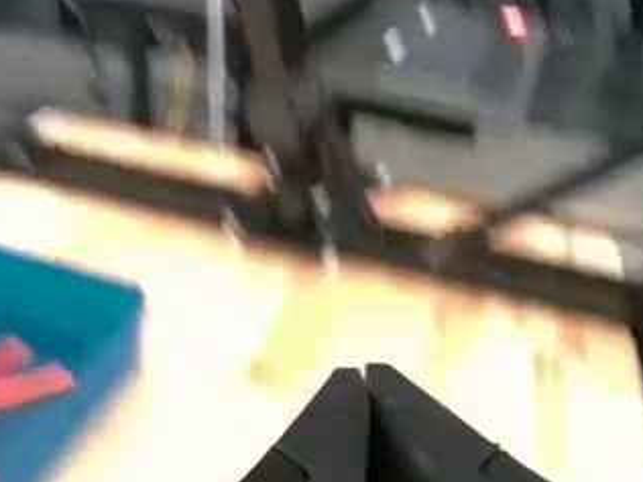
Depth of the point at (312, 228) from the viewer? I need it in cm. 69.7cm
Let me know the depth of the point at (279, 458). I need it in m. 0.070m
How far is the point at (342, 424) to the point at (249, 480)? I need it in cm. 1.9cm
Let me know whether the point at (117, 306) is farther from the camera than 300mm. yes
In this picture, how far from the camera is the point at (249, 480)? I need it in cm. 6.5cm
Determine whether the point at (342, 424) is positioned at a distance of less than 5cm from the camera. no
